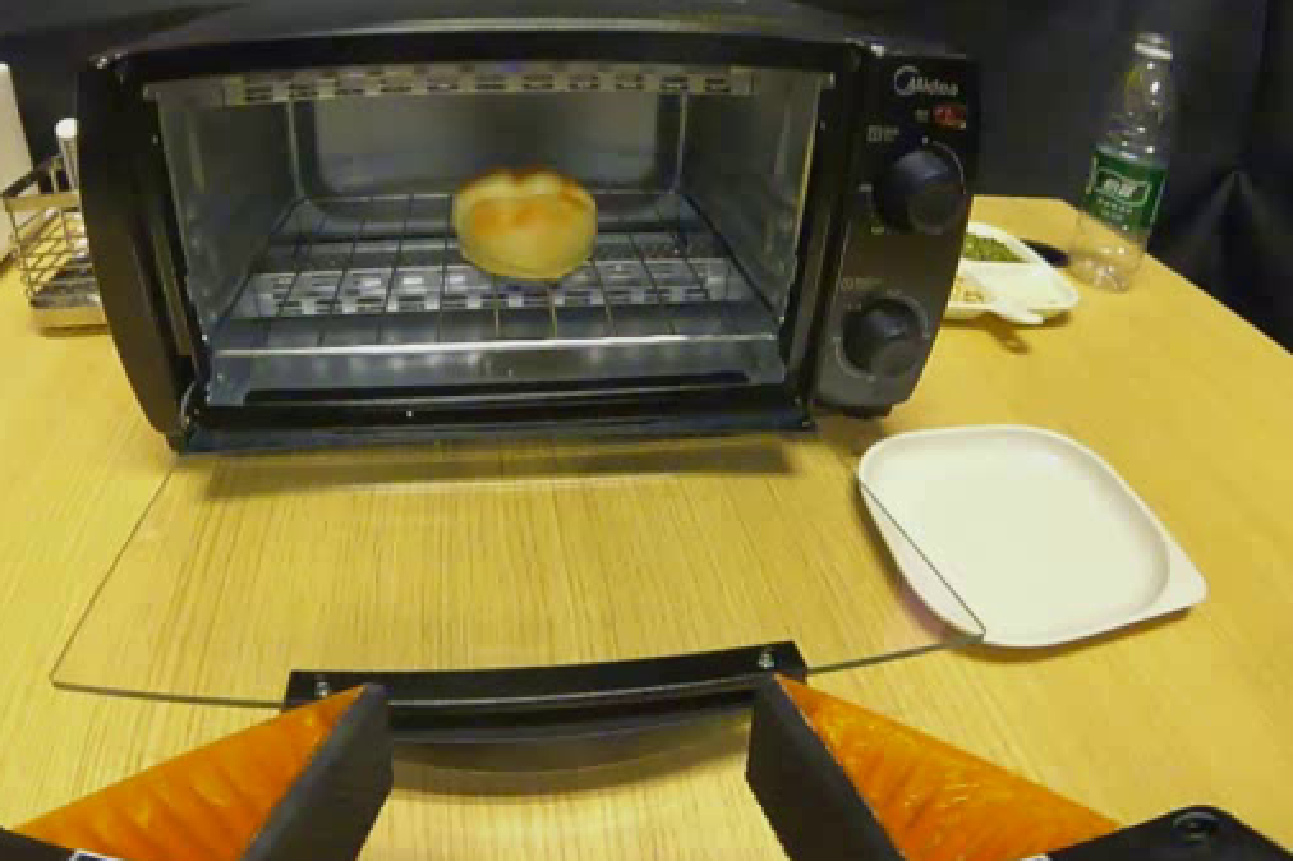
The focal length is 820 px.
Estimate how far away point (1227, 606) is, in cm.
24.3
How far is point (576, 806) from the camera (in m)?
0.196
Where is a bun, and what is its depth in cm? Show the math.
Position in the image: (525, 213)
Endpoints: (453, 224), (594, 224)
Apparent span = 594 - 453 = 141 px
Actual span ≈ 6.2 cm
Depth = focal length * actual span / apparent span = 820 * 6.2 / 141 = 36.1 cm
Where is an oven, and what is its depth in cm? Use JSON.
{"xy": [752, 123], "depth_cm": 34.4}
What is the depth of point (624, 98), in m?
0.461
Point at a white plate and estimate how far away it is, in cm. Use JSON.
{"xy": [1036, 550], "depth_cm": 28.0}
